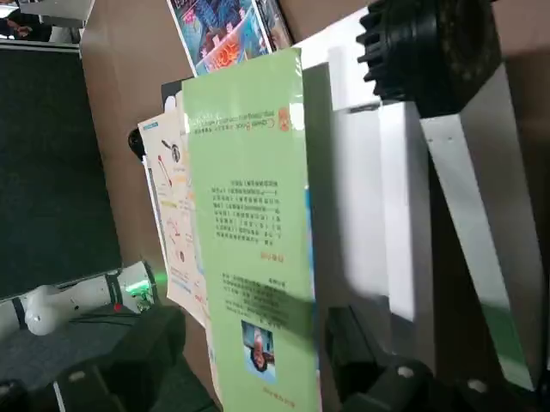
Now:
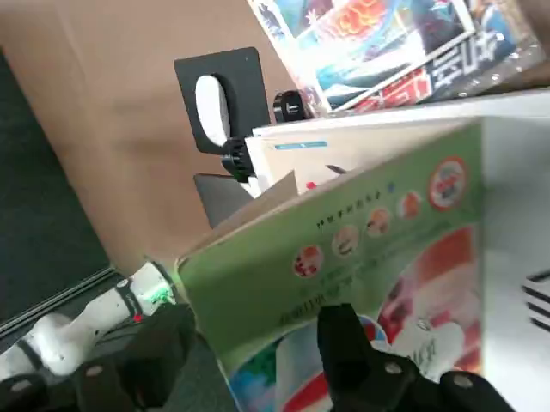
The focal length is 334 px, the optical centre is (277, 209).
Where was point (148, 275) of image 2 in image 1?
[136, 271]
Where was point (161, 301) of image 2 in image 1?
[140, 297]
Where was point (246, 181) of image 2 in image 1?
[142, 160]
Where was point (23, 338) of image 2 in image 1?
[19, 297]
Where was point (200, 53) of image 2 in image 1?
[172, 80]
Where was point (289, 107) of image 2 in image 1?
hidden
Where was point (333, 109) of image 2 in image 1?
hidden
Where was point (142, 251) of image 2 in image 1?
[139, 251]
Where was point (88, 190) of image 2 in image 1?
[116, 192]
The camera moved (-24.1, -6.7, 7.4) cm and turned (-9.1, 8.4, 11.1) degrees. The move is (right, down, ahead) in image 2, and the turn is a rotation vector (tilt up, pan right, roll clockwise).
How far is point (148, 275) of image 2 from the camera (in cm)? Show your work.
Match in image 1: (136, 271)
Lens distortion: small
Corrected for the turn = (136, 271) rotated by (9.1, -8.4, -11.1) degrees = (89, 252)
Shift in x = 89 - 148 = -59 px
Pixels from centre = 89 - 277 = -188 px
Depth = (focal length * move right - pixels from centre * move ahead) / shift = (334 * (-24.1) - (-188) * 7.4) / (-59) = (-8049.4 - (-1391.2)) / (-59) = -6658.2 / (-59) = 112.9 cm
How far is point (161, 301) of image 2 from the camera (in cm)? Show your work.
Match in image 1: (140, 297)
Lens distortion: small
Corrected for the turn = (140, 297) rotated by (9.1, -8.4, -11.1) degrees = (101, 277)
Shift in x = 101 - 161 = -60 px
Pixels from centre = 101 - 277 = -176 px
Depth = (focal length * move right - pixels from centre * move ahead) / shift = (334 * (-24.1) - (-176) * 7.4) / (-60) = (-8049.4 - (-1302.4)) / (-60) = -6747 / (-60) = 112.5 cm
